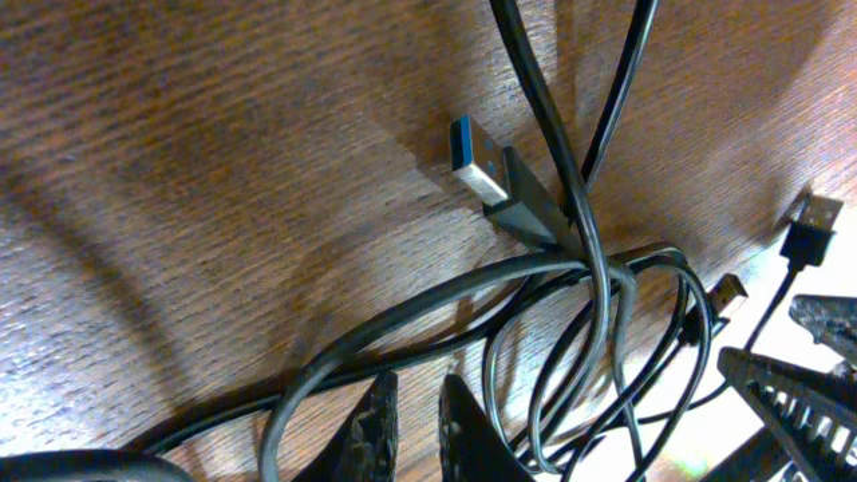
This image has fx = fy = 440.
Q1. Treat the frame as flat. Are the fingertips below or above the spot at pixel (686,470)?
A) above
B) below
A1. A

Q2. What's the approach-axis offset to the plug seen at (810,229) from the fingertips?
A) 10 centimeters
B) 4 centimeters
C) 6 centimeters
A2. A

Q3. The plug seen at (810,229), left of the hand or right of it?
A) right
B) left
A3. A

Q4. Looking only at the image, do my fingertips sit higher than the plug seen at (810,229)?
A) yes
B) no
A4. B

